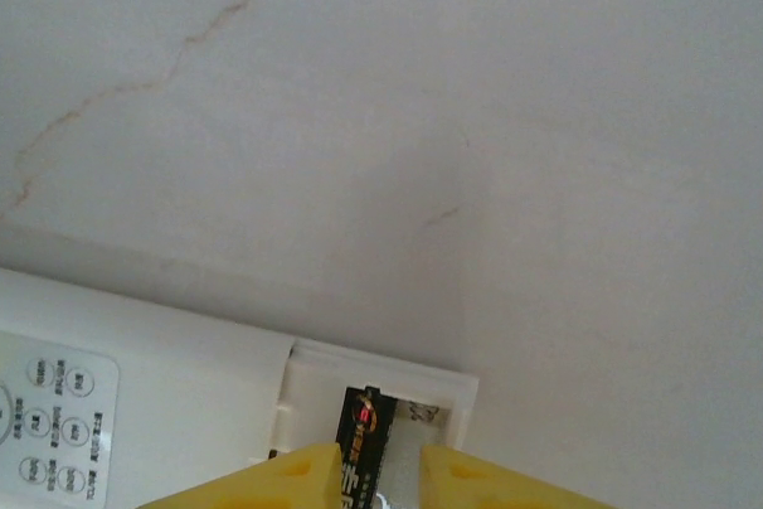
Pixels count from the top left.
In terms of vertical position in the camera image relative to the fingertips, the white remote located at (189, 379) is further up.
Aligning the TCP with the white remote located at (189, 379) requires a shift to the left.
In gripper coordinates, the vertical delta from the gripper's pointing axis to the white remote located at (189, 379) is 0.5 inches up.
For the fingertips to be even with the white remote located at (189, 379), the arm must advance 0.4 inches.
